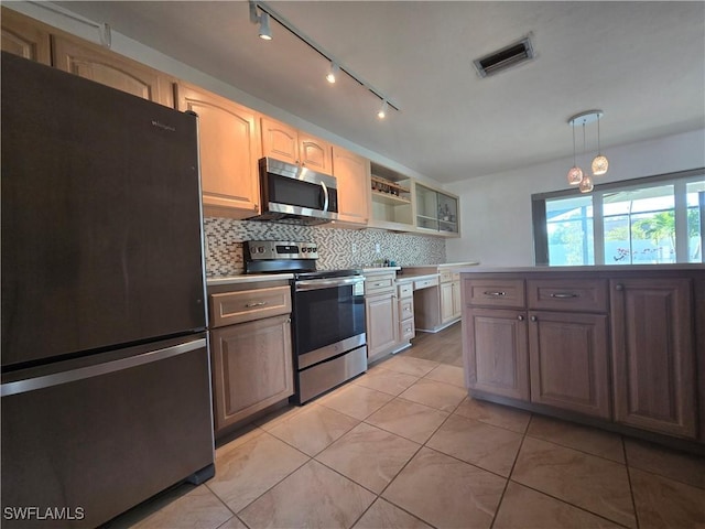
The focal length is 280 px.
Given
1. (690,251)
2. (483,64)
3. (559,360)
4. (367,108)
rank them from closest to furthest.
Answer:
1. (559,360)
2. (483,64)
3. (367,108)
4. (690,251)

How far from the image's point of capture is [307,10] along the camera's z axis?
1510 mm

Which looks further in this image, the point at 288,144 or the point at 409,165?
the point at 409,165

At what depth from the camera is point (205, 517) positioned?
3.62 feet

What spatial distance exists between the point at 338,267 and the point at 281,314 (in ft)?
4.13

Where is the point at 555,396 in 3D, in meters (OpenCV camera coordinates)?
(1.18, 0.77, 1.61)

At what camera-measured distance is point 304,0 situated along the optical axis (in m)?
1.45

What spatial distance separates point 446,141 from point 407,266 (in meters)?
1.75

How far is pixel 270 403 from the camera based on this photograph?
70.3 inches

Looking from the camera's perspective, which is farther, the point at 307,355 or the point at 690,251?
the point at 690,251

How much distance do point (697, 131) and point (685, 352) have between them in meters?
3.79

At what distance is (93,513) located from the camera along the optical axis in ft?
3.22

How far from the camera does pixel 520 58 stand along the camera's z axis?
195 centimetres

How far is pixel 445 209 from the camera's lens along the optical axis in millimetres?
4707

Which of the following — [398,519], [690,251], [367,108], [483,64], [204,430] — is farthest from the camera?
[690,251]

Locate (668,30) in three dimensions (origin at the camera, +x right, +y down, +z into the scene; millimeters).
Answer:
(1996, -1480, 1745)

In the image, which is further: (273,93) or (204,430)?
(273,93)

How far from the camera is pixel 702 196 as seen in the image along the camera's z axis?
10.9ft

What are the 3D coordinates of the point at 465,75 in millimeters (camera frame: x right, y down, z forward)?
(869, -1453, 2123)

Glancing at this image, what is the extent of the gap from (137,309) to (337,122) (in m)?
2.44

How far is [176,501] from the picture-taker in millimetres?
1182

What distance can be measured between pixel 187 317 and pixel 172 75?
1556mm

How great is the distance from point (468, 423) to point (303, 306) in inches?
50.8
